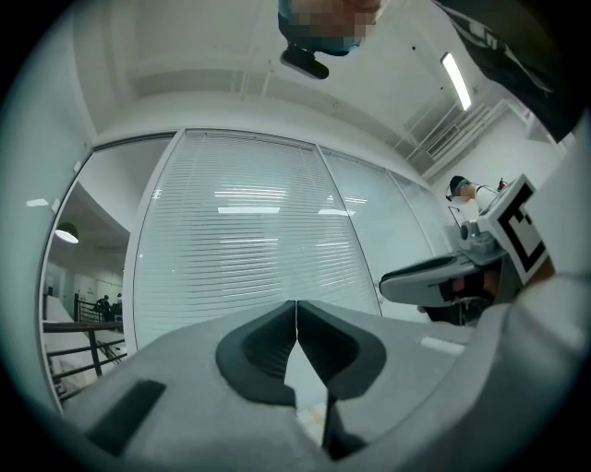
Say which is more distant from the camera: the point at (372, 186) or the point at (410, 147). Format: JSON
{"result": "point at (410, 147)"}
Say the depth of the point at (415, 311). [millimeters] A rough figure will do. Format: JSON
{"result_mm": 738}
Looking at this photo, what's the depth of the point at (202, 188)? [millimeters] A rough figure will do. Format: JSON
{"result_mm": 596}
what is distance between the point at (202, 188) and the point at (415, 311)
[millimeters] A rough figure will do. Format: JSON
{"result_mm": 1528}
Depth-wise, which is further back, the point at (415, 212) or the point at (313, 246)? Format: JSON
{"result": "point at (415, 212)"}
